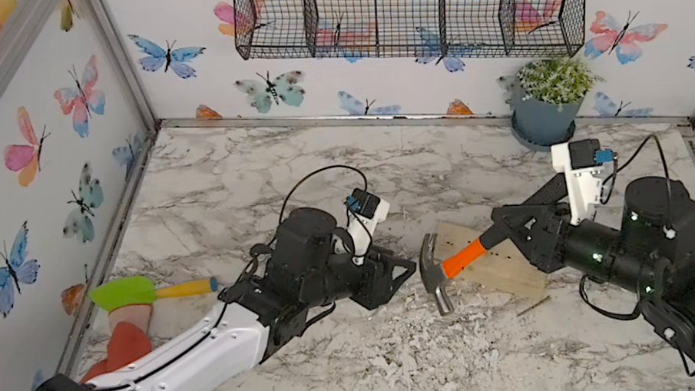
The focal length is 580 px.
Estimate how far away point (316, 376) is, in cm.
89.5
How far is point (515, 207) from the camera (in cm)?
67.6
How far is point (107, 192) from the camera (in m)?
1.114
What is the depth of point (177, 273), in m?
1.009
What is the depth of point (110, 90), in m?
1.124
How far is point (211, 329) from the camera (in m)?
0.556
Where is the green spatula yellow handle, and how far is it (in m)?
(117, 293), 0.991 m
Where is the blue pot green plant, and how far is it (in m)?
(545, 94), 1.098 m
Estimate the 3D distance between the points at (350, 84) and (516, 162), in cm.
38.0
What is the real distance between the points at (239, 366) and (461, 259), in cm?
30.2
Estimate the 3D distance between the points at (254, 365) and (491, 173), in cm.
67.6
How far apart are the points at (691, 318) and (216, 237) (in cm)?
79.5
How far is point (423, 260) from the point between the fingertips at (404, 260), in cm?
5.9
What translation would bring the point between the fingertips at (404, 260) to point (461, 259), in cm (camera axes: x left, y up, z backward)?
-7.2, 1.5, 9.4
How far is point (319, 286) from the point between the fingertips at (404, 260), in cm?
17.0
